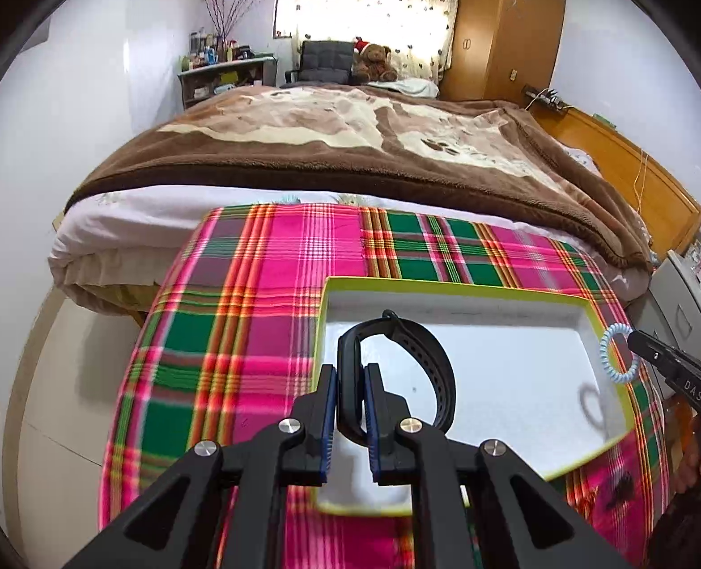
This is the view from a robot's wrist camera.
Is the spot at column 530, row 112 farther from the camera than the spot at column 144, row 368?
Answer: Yes.
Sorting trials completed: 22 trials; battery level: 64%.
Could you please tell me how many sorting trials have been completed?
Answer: 22 sorting trials have been completed.
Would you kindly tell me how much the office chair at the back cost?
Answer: Sorry, I can't tell from a photo.
Not the pixel distance, the real one: how far is the black wristband located at column 424, row 356 from the spot at column 249, row 394 in millimeters? Tell me briefly.
Answer: Close to 114 millimetres.
Depth ordering question: the spot at column 249, row 394 in front of the black wristband located at column 424, row 356 relative to the camera?
Answer: No.
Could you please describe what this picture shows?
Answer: A gripper holds a black band above a white tray with a green rim on a plaid-covered table, while a second gripper holds a pale coiled ring, with a bed and other bedroom furniture behind.
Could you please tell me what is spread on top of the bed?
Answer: A brown and cream blanket.
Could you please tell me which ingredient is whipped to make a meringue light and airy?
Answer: Egg whites.
